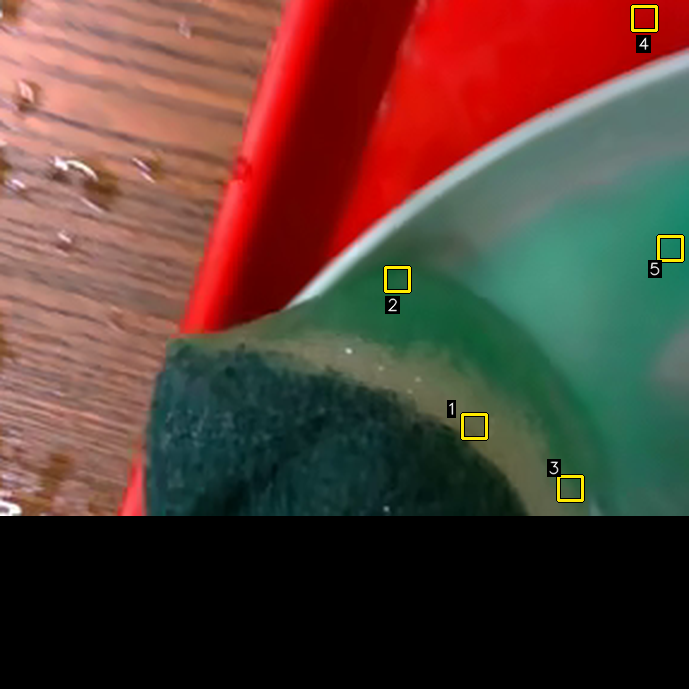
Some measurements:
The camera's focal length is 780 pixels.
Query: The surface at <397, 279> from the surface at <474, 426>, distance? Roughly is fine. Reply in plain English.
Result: Straight-line distance, the surface at <397, 279> to the surface at <474, 426>: 2 centimeters.
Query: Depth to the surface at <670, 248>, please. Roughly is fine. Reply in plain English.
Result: The depth of the surface at <670, 248> is 10 centimeters.
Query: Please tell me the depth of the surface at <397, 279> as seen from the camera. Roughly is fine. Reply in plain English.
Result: Relative to the camera, the surface at <397, 279> sits at a depth of 10 centimeters.
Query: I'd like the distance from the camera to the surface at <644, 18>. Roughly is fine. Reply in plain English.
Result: Relative to the camera, the surface at <644, 18> sits at a depth of 10 centimeters.
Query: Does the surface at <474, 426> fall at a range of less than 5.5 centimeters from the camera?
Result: No.
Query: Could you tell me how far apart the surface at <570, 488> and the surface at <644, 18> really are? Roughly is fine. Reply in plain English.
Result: A string stretched from the surface at <570, 488> to the surface at <644, 18> would measure 6 centimeters.
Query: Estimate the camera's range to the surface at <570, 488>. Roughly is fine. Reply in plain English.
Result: Along the camera's viewing axis, the surface at <570, 488> is 10 centimeters out.
